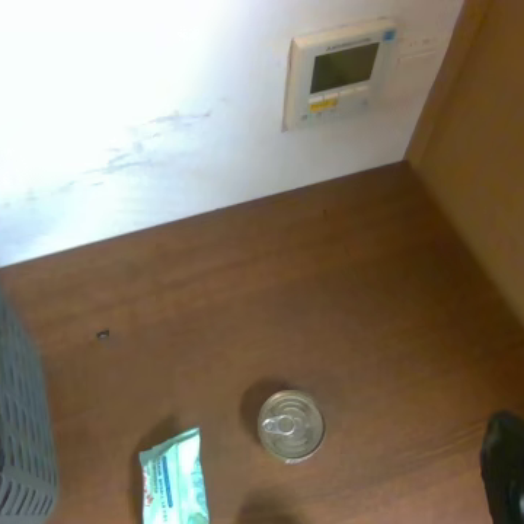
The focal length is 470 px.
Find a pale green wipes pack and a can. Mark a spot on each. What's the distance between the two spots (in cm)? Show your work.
Pale green wipes pack: at (172, 473), depth ≈ 48.7 cm
Can: at (293, 428), depth ≈ 52.2 cm
Offset across the image ≈ 13.3 cm
Depth offset = 52.2 - 48.7 = 3.5 cm
Total distance = √(offset across the image² + depth offset²) = √(13.3² + 3.5²) = 13.8 cm
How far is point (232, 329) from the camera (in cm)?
61.6
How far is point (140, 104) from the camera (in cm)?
51.1
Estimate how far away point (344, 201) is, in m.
0.729
